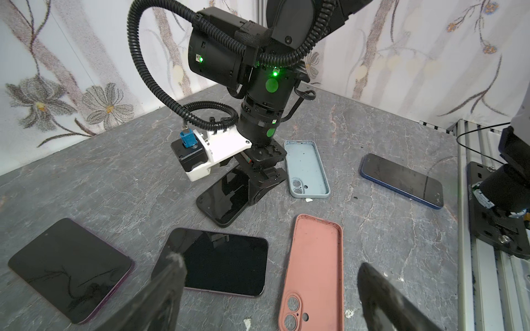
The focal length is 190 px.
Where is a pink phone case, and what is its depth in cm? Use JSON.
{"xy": [312, 309], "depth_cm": 22.5}
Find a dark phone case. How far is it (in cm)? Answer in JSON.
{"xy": [396, 190], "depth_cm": 35.3}
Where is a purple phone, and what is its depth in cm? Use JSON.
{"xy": [69, 264], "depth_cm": 24.0}
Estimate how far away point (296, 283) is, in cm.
24.3
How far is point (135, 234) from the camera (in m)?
0.28
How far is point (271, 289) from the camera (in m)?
0.24
